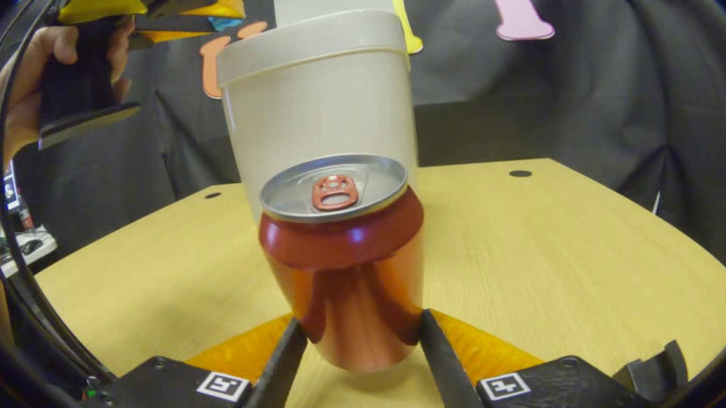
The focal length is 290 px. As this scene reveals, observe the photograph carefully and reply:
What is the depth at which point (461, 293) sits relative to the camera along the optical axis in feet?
0.77

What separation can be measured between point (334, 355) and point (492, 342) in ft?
0.24

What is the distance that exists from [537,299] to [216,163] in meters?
1.06

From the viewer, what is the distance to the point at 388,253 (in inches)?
3.22

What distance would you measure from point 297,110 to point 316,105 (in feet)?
0.06

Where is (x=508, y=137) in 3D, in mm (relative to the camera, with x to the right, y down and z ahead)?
(383, -195, 646)

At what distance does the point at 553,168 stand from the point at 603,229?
1.151 ft

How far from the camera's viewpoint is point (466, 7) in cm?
52.5

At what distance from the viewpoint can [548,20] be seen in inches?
17.52

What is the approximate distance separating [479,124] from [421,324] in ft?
2.17

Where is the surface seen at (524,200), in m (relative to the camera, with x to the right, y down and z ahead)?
(0.270, -0.005, 0.413)

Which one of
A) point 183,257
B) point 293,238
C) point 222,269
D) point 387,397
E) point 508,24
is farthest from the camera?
point 508,24

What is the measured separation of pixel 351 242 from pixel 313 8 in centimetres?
45.2

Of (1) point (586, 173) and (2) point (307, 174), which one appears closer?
(2) point (307, 174)

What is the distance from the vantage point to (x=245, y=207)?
2.054 ft

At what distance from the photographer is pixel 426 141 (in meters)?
0.71

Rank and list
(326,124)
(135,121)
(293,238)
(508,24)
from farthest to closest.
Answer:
(135,121), (508,24), (326,124), (293,238)

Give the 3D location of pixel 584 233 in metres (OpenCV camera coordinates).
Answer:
(0.283, 0.046, 0.273)

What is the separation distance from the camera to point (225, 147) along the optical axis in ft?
2.95

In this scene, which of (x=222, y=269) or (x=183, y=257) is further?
(x=183, y=257)

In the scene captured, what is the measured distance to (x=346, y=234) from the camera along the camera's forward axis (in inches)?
3.14

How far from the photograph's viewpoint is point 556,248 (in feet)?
0.86

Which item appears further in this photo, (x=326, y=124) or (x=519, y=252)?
(x=519, y=252)
